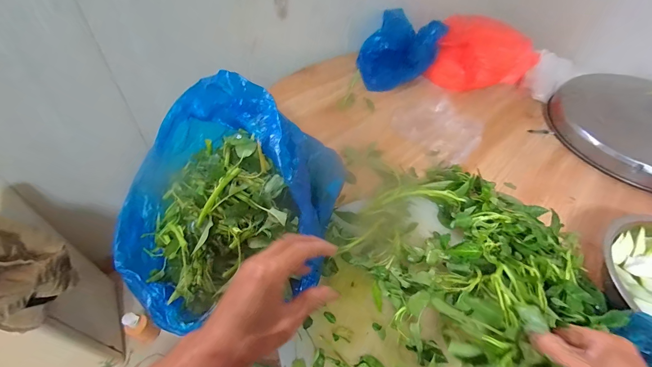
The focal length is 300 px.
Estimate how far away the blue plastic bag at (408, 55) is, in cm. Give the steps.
Opposite edges: (402, 10), (367, 90)
True size ~ 26.9 cm
Size in pixels = sqrt((402 - 367)**2 + (90 - 10)**2) = 87 px
Distance = focal length * true size / size in pixels = 300 * 26.9 / 87 = 92.8 cm
